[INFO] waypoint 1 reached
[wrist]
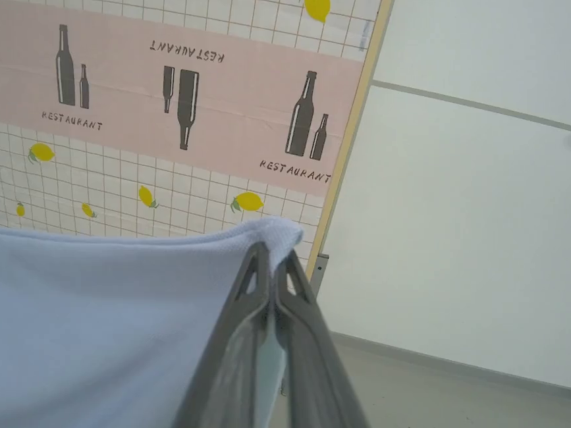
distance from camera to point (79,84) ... 77 centimeters
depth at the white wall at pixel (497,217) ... 96 centimeters
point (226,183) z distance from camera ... 83 centimeters
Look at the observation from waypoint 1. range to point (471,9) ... 78 centimeters
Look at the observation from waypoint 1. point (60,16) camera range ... 72 centimeters
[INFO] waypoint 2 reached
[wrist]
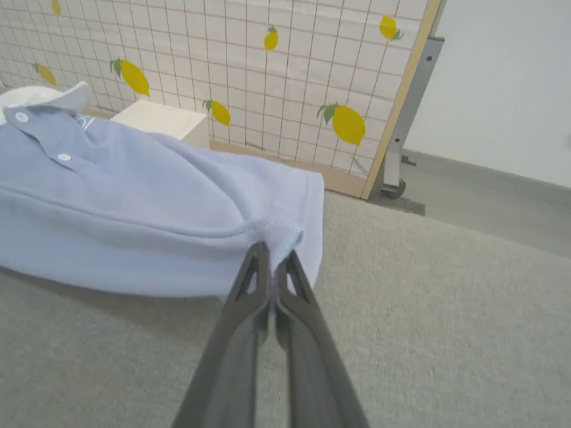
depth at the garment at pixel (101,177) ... 30 centimeters
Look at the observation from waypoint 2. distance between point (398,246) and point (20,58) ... 124 centimeters
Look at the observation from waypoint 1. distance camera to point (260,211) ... 81 centimeters
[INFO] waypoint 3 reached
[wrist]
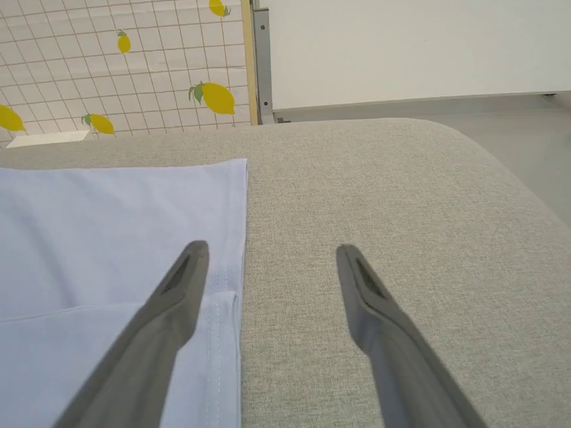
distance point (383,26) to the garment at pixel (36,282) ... 108 centimeters
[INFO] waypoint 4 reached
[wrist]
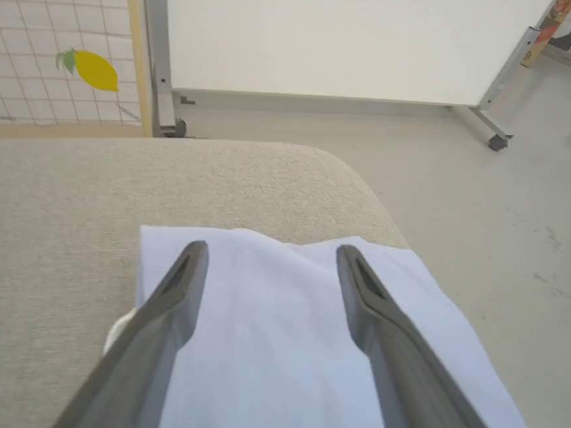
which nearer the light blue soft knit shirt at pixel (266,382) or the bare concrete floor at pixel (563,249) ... the light blue soft knit shirt
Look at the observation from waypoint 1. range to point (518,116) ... 86 centimeters
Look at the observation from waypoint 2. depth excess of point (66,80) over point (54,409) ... 77 centimeters
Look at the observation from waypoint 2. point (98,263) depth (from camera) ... 20 centimeters
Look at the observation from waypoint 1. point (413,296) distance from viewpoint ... 108 centimeters
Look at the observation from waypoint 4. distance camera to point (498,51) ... 114 centimeters
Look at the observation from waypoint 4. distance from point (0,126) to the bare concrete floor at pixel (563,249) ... 149 centimeters
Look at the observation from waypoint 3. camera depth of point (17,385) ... 18 centimeters
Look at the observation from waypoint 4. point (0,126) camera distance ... 71 centimeters
